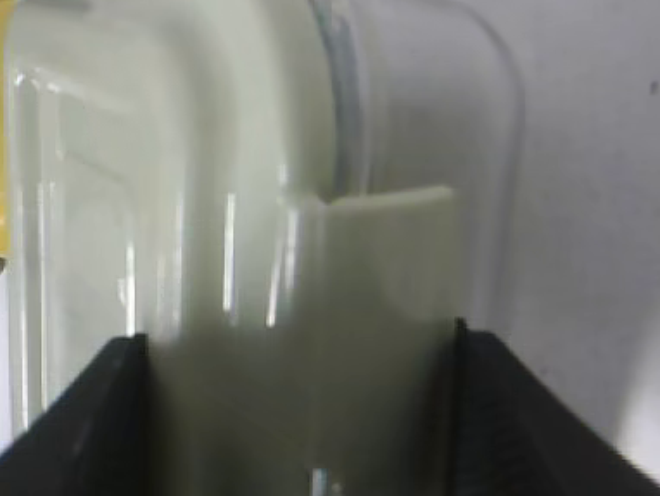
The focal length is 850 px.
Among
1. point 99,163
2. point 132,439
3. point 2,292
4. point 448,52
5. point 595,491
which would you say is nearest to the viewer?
point 595,491

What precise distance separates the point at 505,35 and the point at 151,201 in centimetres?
6.6

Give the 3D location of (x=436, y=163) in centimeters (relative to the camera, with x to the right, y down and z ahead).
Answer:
(2.0, -1.6, 15.6)

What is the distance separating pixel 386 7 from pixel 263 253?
7.8 cm

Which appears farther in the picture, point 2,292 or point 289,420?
point 2,292

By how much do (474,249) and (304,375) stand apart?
62 millimetres

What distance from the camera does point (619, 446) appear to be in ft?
0.445

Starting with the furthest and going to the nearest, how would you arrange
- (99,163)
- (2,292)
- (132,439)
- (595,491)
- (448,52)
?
1. (2,292)
2. (448,52)
3. (99,163)
4. (132,439)
5. (595,491)

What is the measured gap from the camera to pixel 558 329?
141mm

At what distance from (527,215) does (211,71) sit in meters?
0.064

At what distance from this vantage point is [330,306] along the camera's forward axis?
0.096 m

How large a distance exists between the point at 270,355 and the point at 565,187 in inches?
2.40

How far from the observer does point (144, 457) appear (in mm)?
108

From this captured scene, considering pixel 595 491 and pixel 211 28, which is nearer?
pixel 595 491

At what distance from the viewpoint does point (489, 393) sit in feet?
0.324

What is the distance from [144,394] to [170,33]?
0.150 feet

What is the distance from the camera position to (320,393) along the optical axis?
0.323 ft

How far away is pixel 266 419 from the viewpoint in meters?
0.103

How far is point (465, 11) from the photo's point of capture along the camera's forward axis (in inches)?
5.73

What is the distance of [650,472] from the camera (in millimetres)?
132

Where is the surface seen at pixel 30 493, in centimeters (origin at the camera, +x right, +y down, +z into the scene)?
(-2.8, 2.3, 7.9)

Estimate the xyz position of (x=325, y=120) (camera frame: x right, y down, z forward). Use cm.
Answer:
(0.0, -1.4, 9.5)

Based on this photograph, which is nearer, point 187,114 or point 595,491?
point 595,491
